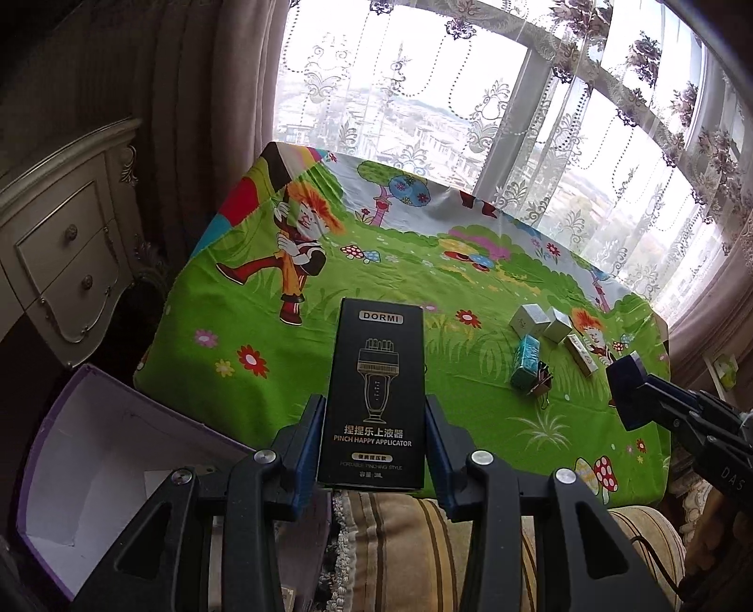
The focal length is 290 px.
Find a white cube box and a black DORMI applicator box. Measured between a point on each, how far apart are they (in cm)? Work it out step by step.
White cube box: at (529, 319), depth ~ 37.5 cm
Black DORMI applicator box: at (372, 432), depth ~ 10.2 cm
Offset across the image ~ 23.4 cm
Depth offset = 37.5 - 10.2 = 27.3 cm
Distance = sqrt(offset across the image**2 + depth offset**2) = sqrt(23.4**2 + 27.3**2) = 36.0 cm
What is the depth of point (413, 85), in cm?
48.1
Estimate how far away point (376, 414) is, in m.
0.106
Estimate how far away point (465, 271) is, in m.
0.489
